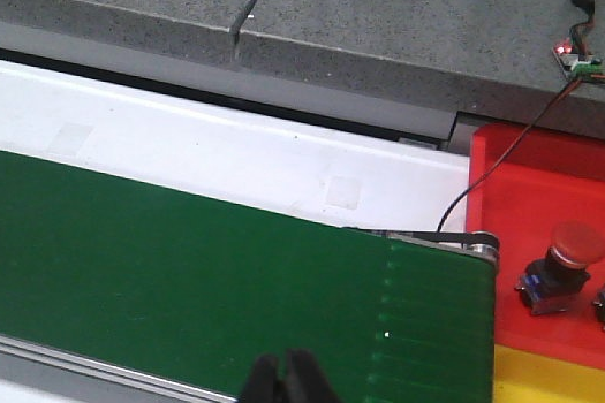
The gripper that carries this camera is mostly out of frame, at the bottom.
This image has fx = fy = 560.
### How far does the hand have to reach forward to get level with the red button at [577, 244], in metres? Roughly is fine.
Approx. 0.27 metres.

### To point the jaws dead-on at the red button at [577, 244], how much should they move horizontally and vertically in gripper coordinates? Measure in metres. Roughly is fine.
It's 0.21 metres right and 0.07 metres down.

